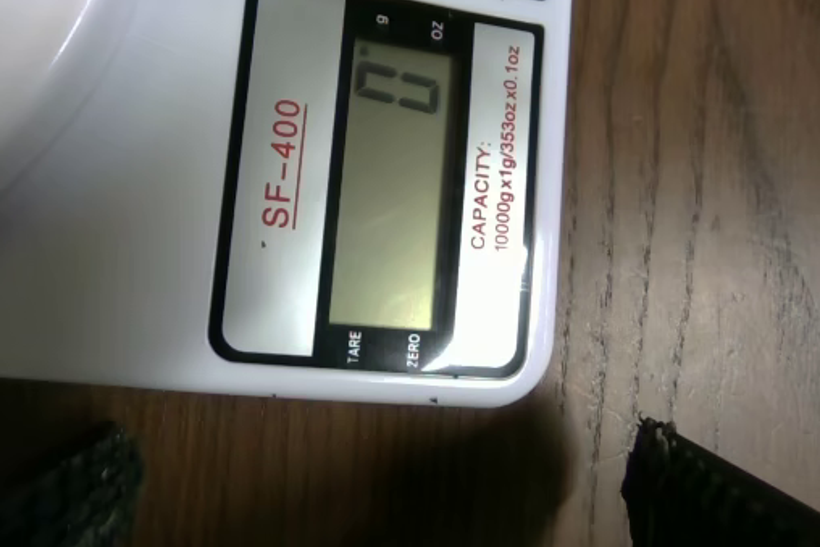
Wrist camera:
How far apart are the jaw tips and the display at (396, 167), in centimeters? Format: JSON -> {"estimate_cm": 5.3}
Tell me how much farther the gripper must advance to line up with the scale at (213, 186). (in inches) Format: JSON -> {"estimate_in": 0.6}
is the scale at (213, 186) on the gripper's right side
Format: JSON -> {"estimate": false}
